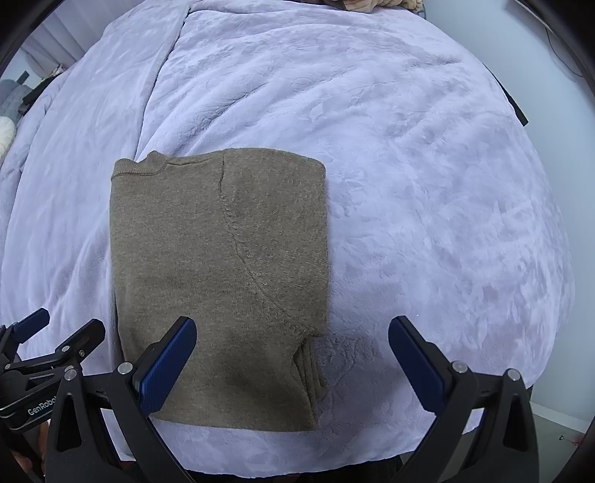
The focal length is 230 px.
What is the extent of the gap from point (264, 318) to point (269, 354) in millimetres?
32

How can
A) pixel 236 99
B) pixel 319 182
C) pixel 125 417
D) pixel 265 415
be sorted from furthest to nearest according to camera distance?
pixel 236 99 → pixel 319 182 → pixel 265 415 → pixel 125 417

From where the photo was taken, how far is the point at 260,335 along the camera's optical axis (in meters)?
0.186

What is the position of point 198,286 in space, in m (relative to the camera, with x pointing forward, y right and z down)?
(0.193, -0.084, 0.026)

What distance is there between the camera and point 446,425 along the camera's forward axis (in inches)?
1.47

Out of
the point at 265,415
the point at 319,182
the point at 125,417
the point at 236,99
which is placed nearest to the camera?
the point at 125,417

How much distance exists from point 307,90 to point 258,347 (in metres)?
0.324

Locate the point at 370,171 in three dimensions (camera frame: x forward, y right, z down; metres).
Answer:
(0.241, 0.089, -0.099)

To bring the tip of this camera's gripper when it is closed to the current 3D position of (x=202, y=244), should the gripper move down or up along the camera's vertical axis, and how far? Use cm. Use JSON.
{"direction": "up", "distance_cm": 4.8}

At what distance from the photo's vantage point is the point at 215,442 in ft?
0.556

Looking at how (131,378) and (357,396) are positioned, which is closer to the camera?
(131,378)

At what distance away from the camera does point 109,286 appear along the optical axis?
202 mm

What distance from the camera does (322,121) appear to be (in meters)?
0.253

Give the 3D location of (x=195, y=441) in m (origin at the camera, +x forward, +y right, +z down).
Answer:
(0.168, -0.102, 0.193)

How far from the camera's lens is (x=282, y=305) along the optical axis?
0.622ft

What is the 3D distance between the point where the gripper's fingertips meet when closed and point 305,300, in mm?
62

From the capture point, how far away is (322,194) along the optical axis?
0.206 metres

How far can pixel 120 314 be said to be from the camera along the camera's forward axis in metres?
0.184

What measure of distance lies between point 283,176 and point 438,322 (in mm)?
215

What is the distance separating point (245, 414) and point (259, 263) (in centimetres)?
13.8

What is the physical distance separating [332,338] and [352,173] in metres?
0.177

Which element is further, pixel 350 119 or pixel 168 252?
pixel 350 119

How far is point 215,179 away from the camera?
0.691 ft

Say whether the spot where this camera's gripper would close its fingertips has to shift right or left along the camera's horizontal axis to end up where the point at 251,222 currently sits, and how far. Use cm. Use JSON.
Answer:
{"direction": "left", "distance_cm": 3.8}

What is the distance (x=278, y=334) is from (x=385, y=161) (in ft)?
0.736

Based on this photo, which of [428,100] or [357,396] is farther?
[428,100]

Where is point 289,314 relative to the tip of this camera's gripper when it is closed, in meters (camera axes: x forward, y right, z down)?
(0.058, -0.003, 0.011)
